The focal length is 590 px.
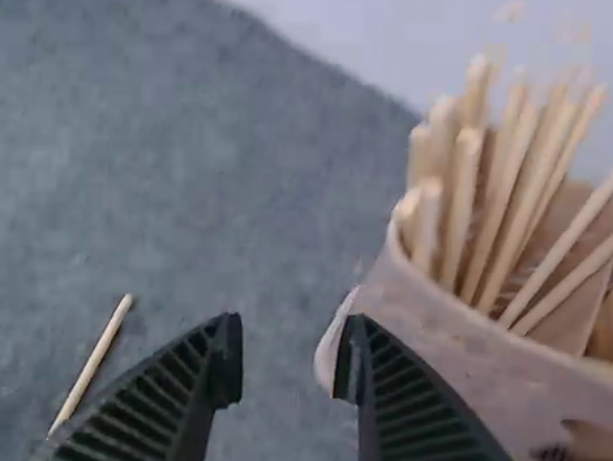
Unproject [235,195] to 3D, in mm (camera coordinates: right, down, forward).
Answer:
(-44, -22, 362)

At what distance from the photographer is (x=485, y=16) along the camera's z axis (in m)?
0.331

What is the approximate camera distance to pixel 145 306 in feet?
1.051

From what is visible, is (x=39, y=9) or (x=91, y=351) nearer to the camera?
(x=91, y=351)

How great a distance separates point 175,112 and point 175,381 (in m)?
0.306

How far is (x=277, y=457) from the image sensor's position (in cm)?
29.5

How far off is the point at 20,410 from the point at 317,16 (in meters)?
0.298

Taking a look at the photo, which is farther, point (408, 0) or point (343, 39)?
point (343, 39)

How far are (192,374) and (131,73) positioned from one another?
1.083ft

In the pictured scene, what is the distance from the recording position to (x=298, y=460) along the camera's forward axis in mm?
296

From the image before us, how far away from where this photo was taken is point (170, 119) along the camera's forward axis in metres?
0.381

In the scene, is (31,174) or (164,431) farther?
(31,174)

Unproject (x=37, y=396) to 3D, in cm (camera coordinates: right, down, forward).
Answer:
(-13.4, 8.2, 29.0)

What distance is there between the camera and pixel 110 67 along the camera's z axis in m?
0.394

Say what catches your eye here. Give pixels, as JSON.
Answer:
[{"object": "basket", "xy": [474, 350]}]

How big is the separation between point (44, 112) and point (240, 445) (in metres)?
0.237

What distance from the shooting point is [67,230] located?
0.333 metres

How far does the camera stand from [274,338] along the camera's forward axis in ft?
1.062
